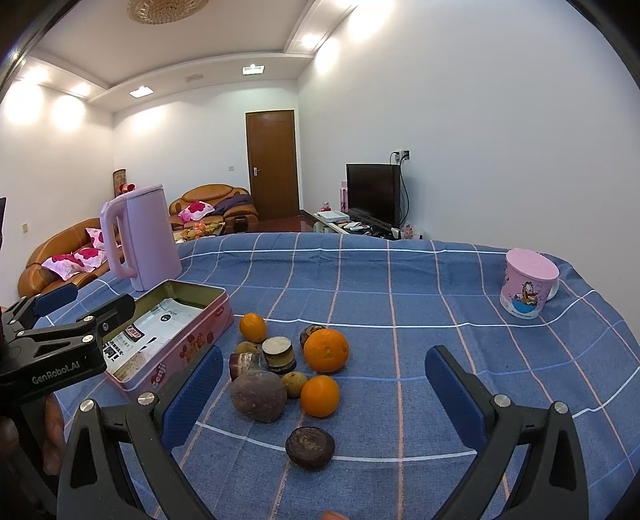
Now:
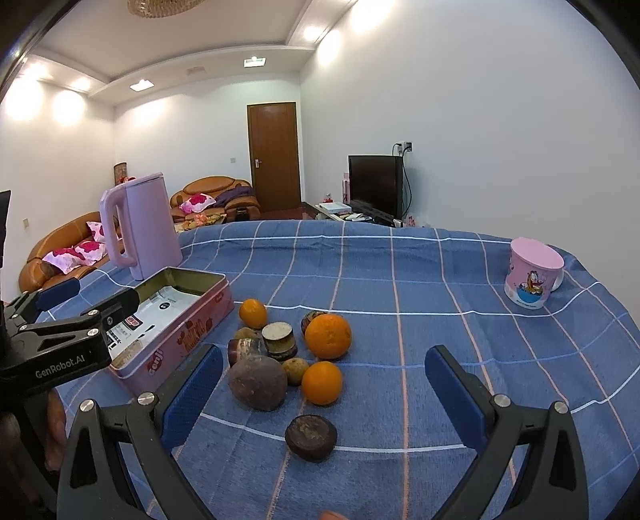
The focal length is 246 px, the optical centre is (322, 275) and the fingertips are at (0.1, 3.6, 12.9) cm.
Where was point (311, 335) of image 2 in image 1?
[310, 350]
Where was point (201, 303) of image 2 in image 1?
[202, 317]
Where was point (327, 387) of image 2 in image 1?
[325, 399]
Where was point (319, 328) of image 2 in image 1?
[317, 343]
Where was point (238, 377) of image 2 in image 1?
[239, 392]
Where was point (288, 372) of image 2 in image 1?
[287, 385]
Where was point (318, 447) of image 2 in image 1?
[316, 456]
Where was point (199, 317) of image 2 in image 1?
[200, 331]
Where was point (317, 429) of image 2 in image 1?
[315, 440]
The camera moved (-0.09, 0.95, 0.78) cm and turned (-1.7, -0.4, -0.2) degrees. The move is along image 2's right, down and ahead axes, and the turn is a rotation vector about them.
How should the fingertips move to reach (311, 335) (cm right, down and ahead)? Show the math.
In image 1: (310, 350)
Lens distortion: small
Without the rotation = (310, 350) rotated by (1.7, 0.4, 0.2) degrees = (312, 342)
Disparity in y = 342 - 335 = 7 px, too small to triangulate
Estimated depth ~ 23.5 cm
Right of the camera ~ -1.1 cm
Down from the camera ~ 5.9 cm
From the fingertips = (right, down, depth) - fingertips = (-1.1, 5.9, 23.5) - (0.1, 3.6, 12.9) = (-1.2, 2.3, 10.6) cm
Between the fingers? no
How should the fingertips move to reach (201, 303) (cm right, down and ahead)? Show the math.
In image 1: (202, 317)
Lens distortion: small
Without the rotation = (202, 317) rotated by (1.7, 0.4, 0.2) degrees = (205, 309)
Disparity in y = 309 - 303 = 6 px, too small to triangulate
Estimated depth ~ 26.8 cm
Right of the camera ~ -14.5 cm
Down from the camera ~ 3.4 cm
From the fingertips = (right, down, depth) - fingertips = (-14.5, 3.4, 26.8) - (0.1, 3.6, 12.9) = (-14.6, -0.2, 13.9) cm
Between the fingers? no
